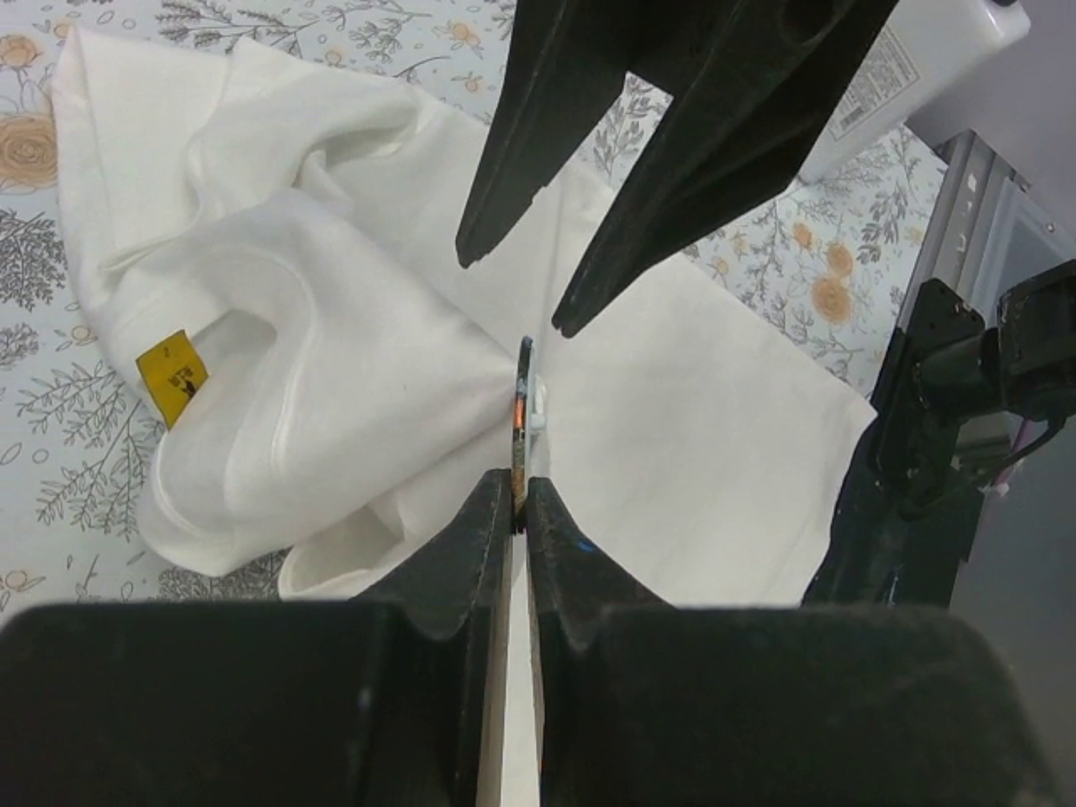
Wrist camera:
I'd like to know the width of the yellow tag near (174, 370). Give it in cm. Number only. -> 2.7
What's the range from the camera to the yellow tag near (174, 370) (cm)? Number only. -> 27.4
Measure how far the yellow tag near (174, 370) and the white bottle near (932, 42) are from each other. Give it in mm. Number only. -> 483
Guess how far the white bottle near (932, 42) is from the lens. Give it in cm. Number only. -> 41.6
